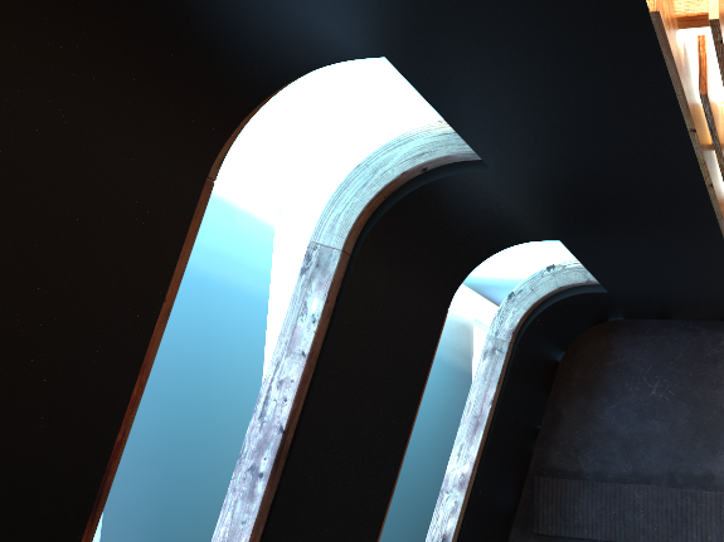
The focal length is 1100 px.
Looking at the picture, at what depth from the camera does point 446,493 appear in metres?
8.16

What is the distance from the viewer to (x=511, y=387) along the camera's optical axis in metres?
8.45

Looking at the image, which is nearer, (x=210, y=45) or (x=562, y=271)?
(x=210, y=45)

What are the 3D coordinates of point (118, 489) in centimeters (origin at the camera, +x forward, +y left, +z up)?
(555, 121, -108)

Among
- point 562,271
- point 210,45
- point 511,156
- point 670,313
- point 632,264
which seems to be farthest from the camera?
point 670,313

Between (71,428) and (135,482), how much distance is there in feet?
7.31

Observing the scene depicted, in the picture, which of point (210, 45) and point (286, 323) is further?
point (286, 323)

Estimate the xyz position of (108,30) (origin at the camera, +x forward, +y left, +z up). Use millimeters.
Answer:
(3069, 723, 686)

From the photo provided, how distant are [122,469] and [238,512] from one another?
81 centimetres

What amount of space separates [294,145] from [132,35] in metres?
3.61

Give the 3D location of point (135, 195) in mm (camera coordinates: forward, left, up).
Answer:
(3513, 729, 240)

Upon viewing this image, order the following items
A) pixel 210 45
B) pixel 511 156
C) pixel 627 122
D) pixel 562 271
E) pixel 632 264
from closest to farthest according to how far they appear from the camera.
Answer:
1. pixel 210 45
2. pixel 627 122
3. pixel 511 156
4. pixel 632 264
5. pixel 562 271

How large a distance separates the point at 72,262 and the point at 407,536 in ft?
22.6

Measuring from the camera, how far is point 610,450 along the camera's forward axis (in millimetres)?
9442

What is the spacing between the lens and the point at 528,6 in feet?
10.6

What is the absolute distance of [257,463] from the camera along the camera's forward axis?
5.10 m

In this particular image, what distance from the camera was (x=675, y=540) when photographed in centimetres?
914

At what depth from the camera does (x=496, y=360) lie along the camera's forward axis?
26.9 feet

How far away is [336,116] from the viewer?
6126 millimetres

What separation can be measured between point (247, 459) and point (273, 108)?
1979mm

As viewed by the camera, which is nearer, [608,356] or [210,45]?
[210,45]

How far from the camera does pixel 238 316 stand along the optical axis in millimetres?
6758

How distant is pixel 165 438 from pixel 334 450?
97cm
